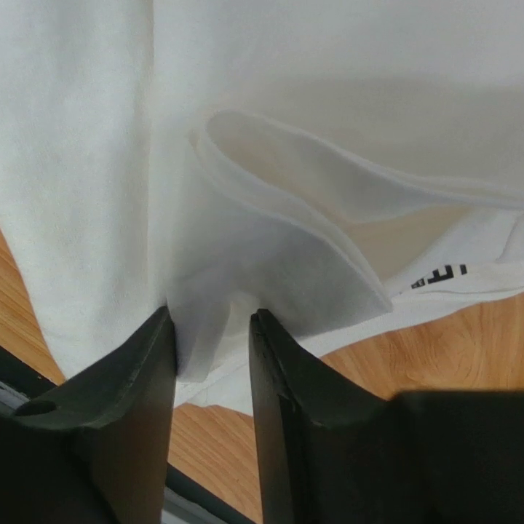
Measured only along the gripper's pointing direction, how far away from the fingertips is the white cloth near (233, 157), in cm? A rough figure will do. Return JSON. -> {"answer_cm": 3}
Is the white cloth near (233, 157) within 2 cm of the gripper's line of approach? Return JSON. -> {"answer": false}
